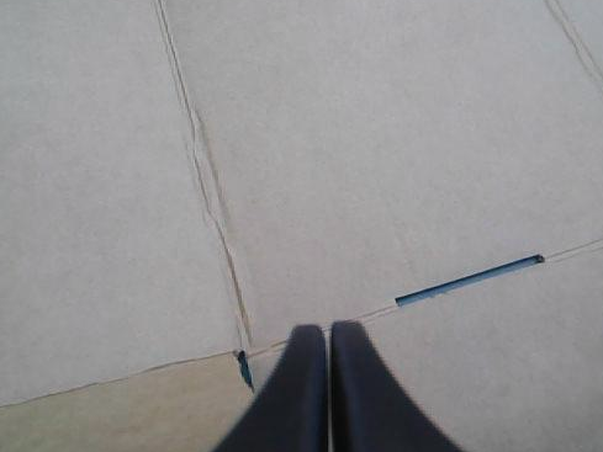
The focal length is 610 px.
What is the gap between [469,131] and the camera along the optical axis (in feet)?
0.860

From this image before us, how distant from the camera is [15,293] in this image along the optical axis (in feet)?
0.795

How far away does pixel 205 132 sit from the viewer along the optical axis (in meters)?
0.266

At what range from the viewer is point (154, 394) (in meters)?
0.227

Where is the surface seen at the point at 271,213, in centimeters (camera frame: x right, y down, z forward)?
(-1.2, -0.5, 25.1)

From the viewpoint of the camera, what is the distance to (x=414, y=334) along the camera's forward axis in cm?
23.1

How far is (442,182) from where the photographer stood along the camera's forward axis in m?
0.254

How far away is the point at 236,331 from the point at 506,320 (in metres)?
0.103

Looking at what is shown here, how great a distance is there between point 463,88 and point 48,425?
215 mm

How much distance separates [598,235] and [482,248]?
4.7 cm

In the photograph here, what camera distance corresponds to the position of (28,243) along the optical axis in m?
0.250

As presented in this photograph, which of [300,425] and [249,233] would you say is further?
[249,233]

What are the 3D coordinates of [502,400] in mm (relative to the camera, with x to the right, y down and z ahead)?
(73, 63, 222)

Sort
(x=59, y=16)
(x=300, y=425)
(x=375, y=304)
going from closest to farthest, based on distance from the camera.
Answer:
(x=300, y=425)
(x=375, y=304)
(x=59, y=16)

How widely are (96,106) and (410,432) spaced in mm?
234

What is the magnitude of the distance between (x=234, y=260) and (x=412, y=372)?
0.081 metres

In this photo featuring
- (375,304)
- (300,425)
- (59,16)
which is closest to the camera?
(300,425)

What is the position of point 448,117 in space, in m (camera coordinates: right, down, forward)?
(0.064, -0.048, 0.265)

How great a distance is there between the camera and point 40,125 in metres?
0.270

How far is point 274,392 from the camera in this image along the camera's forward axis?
0.298 ft

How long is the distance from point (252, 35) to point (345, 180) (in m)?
0.087

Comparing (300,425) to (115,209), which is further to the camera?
(115,209)
